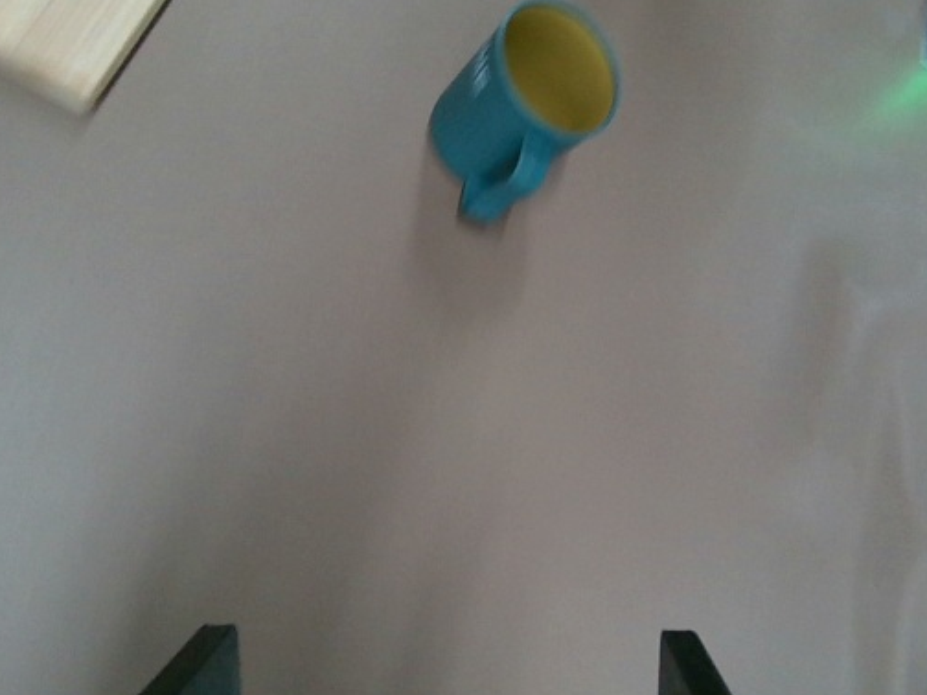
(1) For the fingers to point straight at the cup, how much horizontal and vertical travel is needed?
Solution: 0.044 m right, 0.211 m up.
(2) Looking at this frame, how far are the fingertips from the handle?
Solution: 0.310 m.
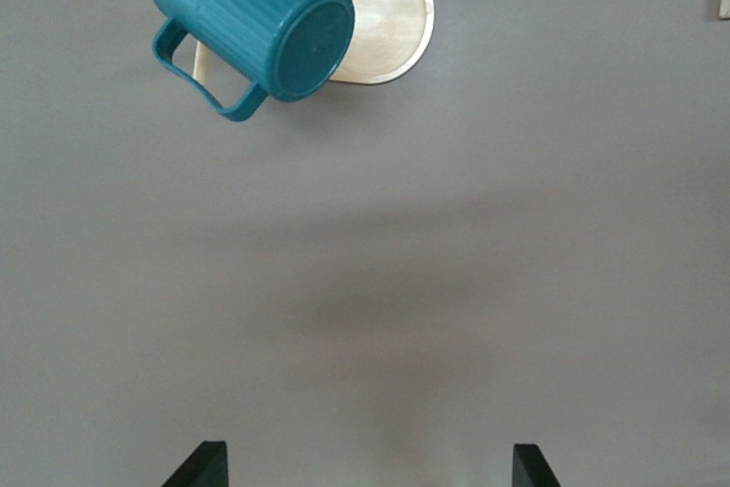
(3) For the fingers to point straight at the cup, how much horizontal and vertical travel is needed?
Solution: 0.055 m left, 0.184 m up.
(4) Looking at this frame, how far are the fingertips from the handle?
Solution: 0.277 m.
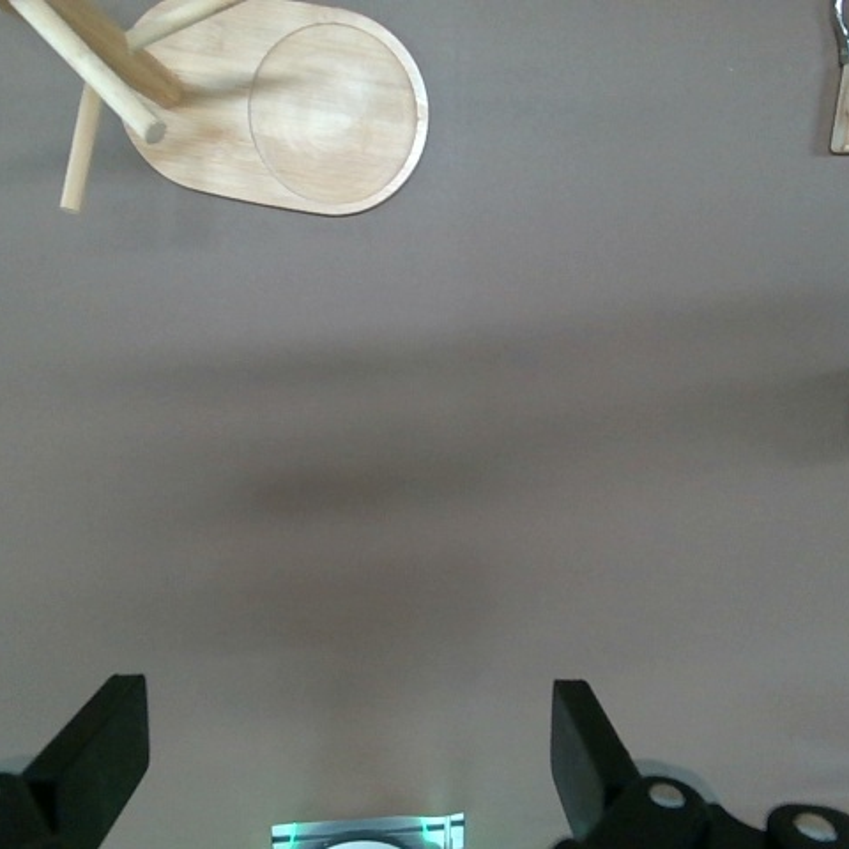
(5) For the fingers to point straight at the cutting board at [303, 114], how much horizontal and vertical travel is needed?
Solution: 0.056 m left, 0.258 m up.
